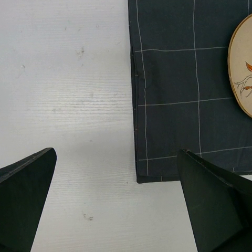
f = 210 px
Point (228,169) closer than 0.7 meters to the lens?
Yes.
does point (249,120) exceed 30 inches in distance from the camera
No.
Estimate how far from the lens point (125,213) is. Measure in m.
It's 0.344 meters away.
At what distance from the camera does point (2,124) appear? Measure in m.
I'd estimate 0.320 meters.
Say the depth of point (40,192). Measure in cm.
It's 12.3 centimeters away.
